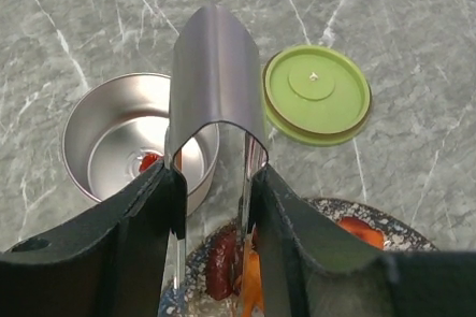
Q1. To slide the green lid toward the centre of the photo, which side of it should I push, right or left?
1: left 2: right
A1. 2

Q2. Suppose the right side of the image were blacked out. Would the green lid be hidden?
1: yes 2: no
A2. 1

